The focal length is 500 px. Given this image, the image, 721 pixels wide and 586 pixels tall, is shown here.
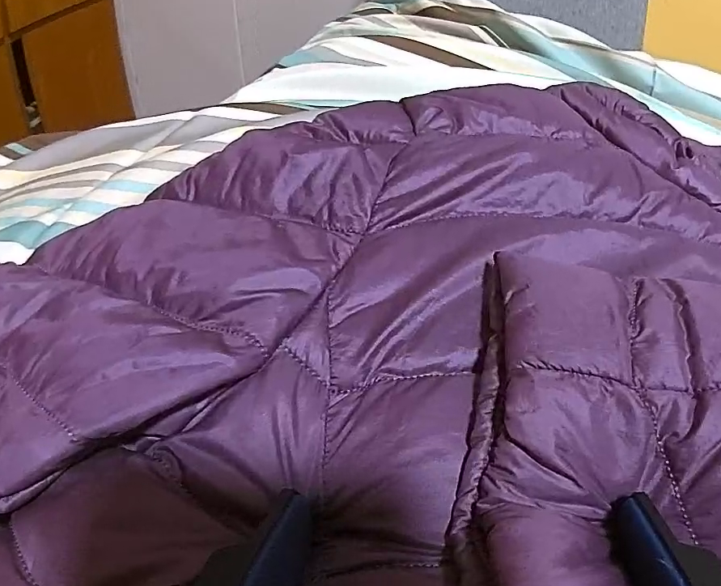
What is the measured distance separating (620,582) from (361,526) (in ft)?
0.18

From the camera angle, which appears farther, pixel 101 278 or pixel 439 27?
pixel 439 27

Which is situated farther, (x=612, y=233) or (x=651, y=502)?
(x=612, y=233)

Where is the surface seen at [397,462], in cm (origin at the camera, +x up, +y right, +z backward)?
(-3.5, 0.7, -9.9)

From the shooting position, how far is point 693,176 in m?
0.18

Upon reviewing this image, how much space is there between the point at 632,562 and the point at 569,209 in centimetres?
12.2

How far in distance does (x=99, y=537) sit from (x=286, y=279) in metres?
0.09

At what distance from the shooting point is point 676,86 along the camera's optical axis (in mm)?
546

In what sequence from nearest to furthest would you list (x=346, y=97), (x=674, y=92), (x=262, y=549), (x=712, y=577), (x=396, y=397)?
1. (x=712, y=577)
2. (x=262, y=549)
3. (x=396, y=397)
4. (x=346, y=97)
5. (x=674, y=92)

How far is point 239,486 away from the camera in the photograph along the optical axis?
0.342 ft

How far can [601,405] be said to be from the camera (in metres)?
0.11

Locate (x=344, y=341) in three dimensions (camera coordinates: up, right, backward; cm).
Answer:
(-1.2, -0.4, -12.7)

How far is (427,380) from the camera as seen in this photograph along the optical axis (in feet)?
0.38

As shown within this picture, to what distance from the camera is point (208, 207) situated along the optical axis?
17.7 centimetres

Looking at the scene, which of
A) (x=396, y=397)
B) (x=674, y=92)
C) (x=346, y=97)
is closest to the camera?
(x=396, y=397)

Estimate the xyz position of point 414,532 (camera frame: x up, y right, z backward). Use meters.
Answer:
(-0.047, 0.010, -0.092)

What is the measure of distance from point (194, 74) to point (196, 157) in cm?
119.2

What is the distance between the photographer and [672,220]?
6.35 inches

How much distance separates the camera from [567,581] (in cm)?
7.3

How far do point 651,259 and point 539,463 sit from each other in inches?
3.56

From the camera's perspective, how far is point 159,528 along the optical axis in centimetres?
9.4

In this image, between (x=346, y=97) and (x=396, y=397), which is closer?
(x=396, y=397)

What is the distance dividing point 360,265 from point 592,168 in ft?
0.32
